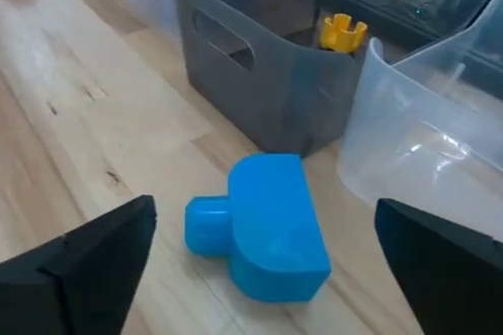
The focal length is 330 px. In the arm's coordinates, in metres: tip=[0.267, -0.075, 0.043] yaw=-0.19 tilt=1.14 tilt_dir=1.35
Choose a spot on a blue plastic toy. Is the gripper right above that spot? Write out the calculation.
Blue plastic toy: at (254, 225)
Spot straight below the gripper: (257, 253)
Gap right in the picture ≈ -0.001 m
Gap up in the picture ≈ 0.013 m
Picture right, in the arm's axes = (cos(yaw), sin(yaw)) = (cos(-0.19), sin(-0.19)) = (0.982, -0.189)
Picture up, in the arm's axes = (-sin(yaw), cos(yaw)) = (0.189, 0.982)
Move = gap right * picture right + gap up * picture up = -0.001 * (0.982, -0.189) + 0.013 * (0.189, 0.982) = (0.001, 0.013) m
New position = tip + move = (0.267, -0.075) + (0.001, 0.013) = (0.268, -0.062) m
Distance to move = sqrt(0.001^2 + 0.013^2) = 0.013 m
Lined up (within 0.02 m)? 0.013 < 0.02, so yes
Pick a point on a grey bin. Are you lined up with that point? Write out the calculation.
Grey bin: at (279, 83)
Spot straight below the gripper: (257, 253)
Gap right in the picture ≈ 0.011 m
Gap up in the picture ≈ 0.081 m
Picture right, in the arm's axes = (cos(yaw), sin(yaw)) = (cos(-0.19), sin(-0.19)) = (0.982, -0.189)
Picture up, in the arm's axes = (-sin(yaw), cos(yaw)) = (0.189, 0.982)
Move = gap right * picture right + gap up * picture up = 0.011 * (0.982, -0.189) + 0.081 * (0.189, 0.982) = (0.026, 0.077) m
New position = tip + move = (0.267, -0.075) + (0.026, 0.077) = (0.293, 0.002) m
Distance to move = sqrt(0.026^2 + 0.077^2) = 0.081 m
Lined up (within 0.02 m)? 0.081 >= 0.02, so no
